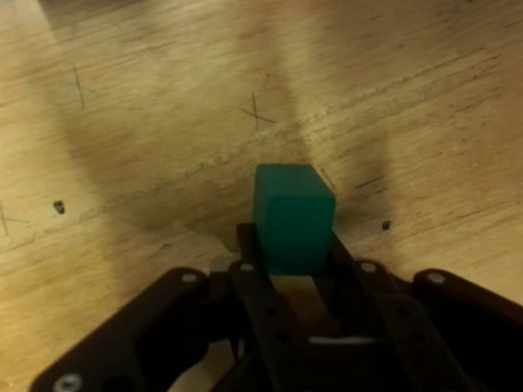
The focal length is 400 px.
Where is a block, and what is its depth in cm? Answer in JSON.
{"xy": [295, 231], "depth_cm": 14.0}
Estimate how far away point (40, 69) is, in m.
0.146
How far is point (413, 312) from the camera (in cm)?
9.7
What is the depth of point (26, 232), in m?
0.168
